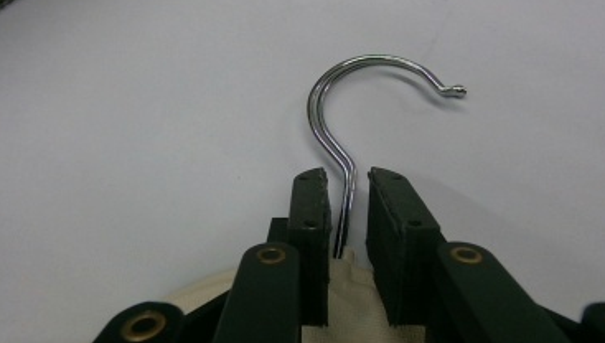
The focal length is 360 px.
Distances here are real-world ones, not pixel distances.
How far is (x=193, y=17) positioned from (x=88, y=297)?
12.1 cm

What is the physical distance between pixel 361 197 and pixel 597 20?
122mm

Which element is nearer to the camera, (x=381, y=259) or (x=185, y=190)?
(x=381, y=259)

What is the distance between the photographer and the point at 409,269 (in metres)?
0.069

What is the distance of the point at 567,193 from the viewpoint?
104 mm

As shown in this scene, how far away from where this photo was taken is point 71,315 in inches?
4.28

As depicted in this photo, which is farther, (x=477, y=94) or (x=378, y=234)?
(x=477, y=94)

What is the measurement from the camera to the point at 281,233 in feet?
0.265

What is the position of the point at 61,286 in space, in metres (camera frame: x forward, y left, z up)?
(0.113, 0.075, -0.036)

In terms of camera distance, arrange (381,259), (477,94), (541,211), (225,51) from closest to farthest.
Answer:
(381,259), (541,211), (477,94), (225,51)

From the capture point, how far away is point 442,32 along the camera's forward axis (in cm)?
14.0

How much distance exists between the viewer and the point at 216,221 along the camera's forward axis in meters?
0.116

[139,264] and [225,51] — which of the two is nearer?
[139,264]

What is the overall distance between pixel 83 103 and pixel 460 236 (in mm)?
150

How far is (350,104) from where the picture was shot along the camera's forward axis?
13.0 cm

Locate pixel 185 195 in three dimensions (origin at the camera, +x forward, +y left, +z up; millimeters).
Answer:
(122, 39, -8)

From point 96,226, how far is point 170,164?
31mm

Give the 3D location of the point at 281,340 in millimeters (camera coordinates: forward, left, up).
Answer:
(48, 3, -23)

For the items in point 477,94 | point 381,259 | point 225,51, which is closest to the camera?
point 381,259

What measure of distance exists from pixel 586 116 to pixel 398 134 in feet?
0.205

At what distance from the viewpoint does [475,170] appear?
0.368ft

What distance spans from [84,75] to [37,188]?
0.053 m

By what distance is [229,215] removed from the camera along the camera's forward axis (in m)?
0.117
